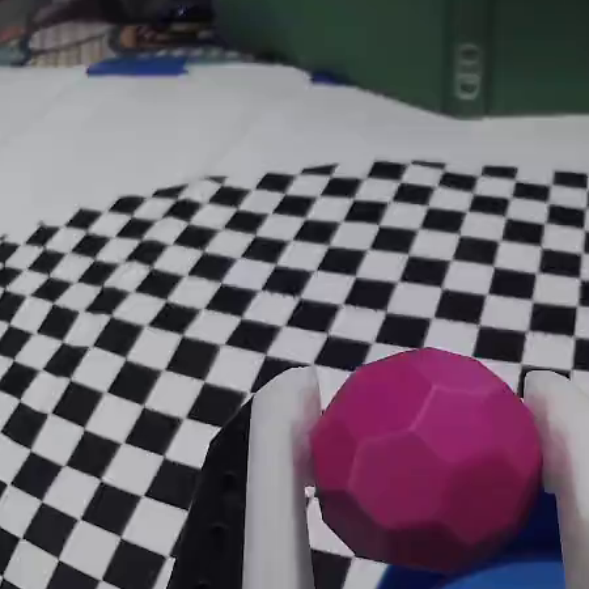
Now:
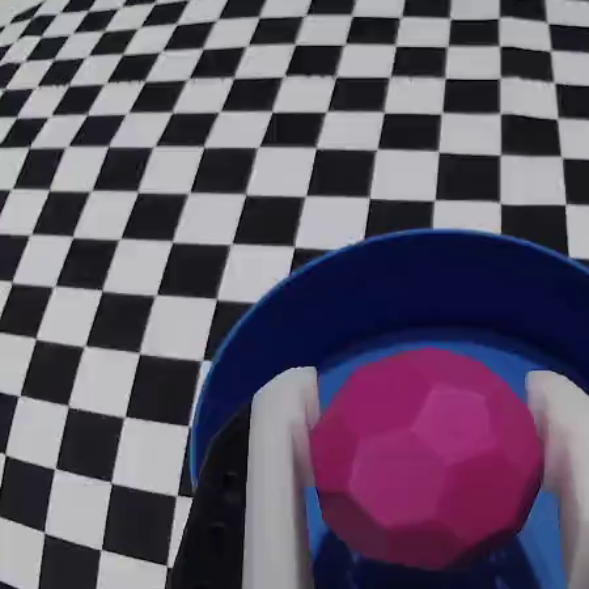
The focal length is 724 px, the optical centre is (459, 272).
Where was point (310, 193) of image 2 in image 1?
hidden
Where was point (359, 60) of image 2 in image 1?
[506, 310]
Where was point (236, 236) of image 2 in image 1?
hidden
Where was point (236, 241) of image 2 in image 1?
hidden
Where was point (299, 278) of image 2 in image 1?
hidden
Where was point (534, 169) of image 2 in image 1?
out of view
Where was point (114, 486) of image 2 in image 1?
out of view
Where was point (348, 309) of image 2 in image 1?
hidden
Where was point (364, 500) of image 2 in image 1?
moved
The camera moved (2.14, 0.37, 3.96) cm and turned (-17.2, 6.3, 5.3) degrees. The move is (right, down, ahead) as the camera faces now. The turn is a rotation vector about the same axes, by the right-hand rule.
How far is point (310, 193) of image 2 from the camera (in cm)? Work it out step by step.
Match in image 1: hidden, so can't triangulate
Estimated depth ≈ 22.1 cm
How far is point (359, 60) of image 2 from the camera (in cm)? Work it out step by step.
Match in image 1: (506, 310)
Lens distortion: too large to triangulate
Estimated depth ≈ 26.0 cm
